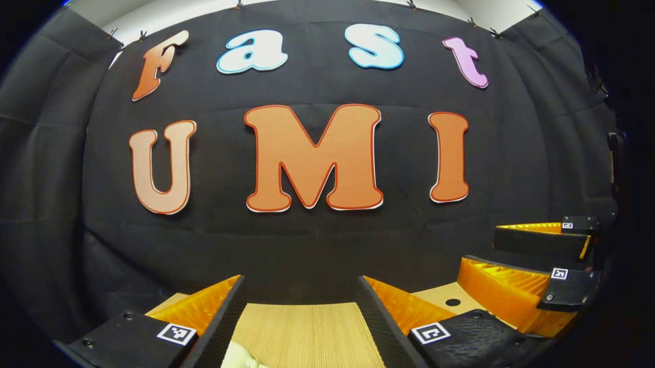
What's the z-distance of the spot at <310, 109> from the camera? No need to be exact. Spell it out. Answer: Fifty-eight centimetres.
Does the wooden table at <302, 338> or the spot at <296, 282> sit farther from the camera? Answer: The spot at <296, 282>.
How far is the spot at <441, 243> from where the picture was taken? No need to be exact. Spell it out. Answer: Sixty-three centimetres.
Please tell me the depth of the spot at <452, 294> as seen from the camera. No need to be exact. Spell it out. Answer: Sixty-two centimetres.
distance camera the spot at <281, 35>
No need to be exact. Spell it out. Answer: Fifty-eight centimetres.
